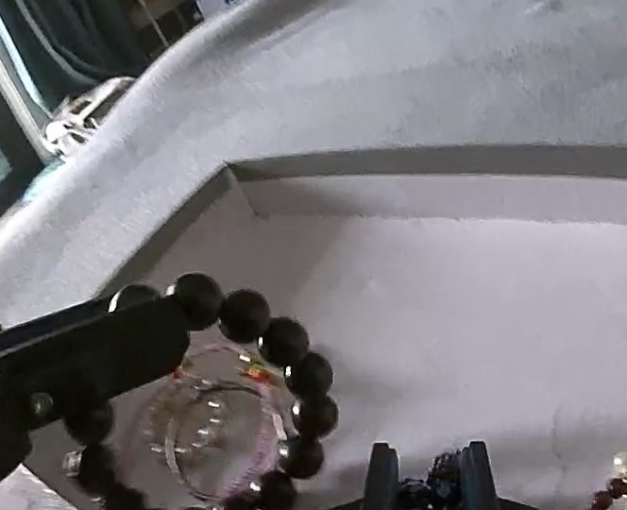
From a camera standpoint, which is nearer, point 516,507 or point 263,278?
point 516,507

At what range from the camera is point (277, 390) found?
21.1cm

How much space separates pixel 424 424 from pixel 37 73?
2010 millimetres

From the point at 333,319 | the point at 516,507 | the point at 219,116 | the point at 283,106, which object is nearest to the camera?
the point at 516,507

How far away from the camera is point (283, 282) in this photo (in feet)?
0.89

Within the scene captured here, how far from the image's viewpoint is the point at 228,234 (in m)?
0.32

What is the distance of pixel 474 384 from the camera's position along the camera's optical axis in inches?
7.24

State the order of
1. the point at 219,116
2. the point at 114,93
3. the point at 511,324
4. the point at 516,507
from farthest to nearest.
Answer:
the point at 114,93, the point at 219,116, the point at 511,324, the point at 516,507

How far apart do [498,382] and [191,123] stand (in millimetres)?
424

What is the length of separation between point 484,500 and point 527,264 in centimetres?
14.2

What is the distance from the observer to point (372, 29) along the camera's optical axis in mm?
571

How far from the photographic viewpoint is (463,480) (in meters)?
0.10

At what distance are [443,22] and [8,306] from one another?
444mm

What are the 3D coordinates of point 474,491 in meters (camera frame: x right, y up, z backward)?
(0.028, -0.042, -0.094)

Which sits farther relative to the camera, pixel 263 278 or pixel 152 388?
pixel 263 278

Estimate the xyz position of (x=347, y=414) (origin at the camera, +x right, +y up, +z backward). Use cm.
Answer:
(1.1, -5.5, -19.7)

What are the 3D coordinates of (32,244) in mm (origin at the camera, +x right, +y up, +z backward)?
(-238, 15, -450)

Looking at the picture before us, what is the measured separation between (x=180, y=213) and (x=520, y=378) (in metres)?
0.19

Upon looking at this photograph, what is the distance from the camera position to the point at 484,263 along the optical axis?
22.6 centimetres

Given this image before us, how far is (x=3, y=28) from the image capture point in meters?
1.66

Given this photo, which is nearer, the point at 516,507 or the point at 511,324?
the point at 516,507

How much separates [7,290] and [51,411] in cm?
34.8

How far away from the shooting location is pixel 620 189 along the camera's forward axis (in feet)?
0.66
